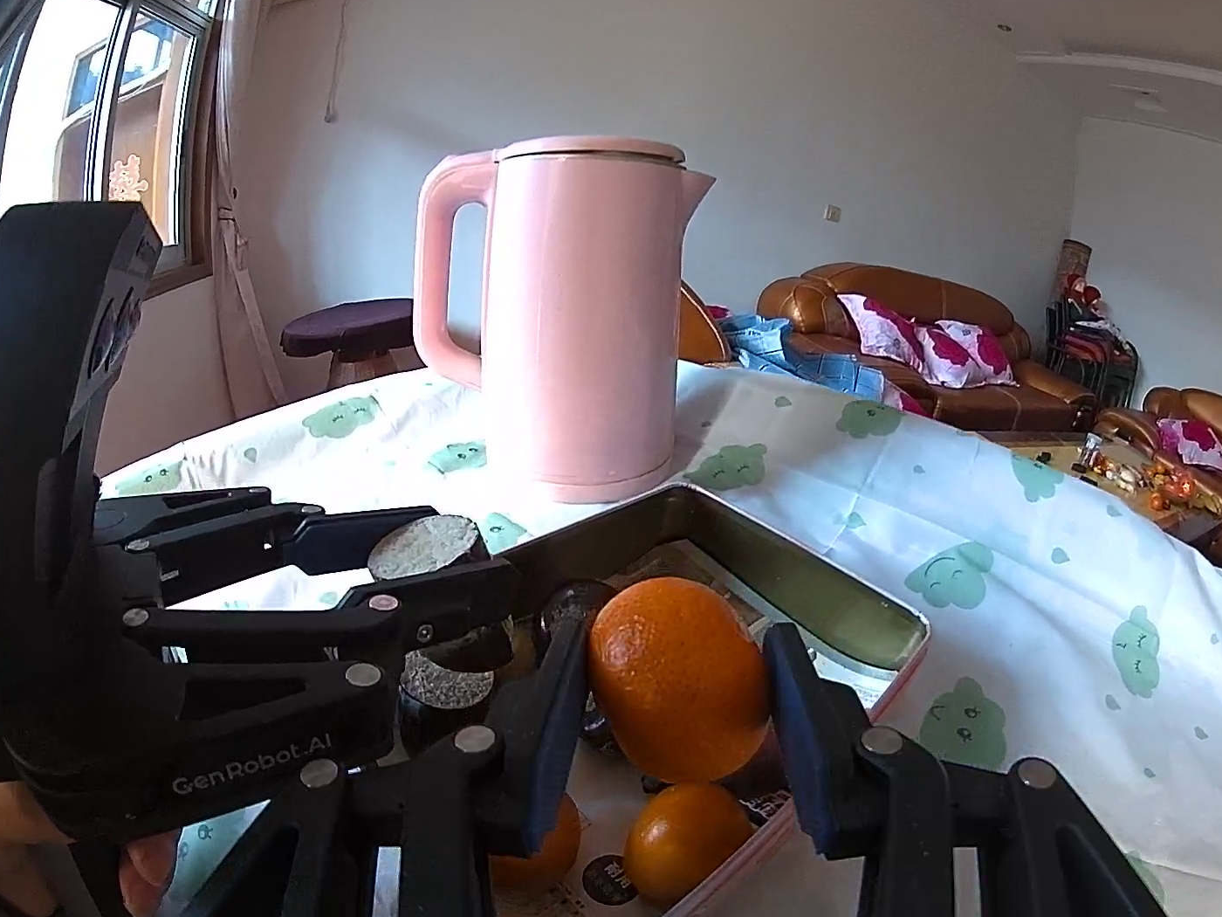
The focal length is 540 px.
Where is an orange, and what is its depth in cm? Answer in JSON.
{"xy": [678, 679], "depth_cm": 9.9}
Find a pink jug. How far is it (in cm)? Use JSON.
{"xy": [586, 217], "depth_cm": 26.7}
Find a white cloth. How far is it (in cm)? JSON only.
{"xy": [1042, 592], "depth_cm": 27.6}
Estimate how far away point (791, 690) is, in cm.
9.4
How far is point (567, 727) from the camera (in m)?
0.090
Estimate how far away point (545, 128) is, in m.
1.874
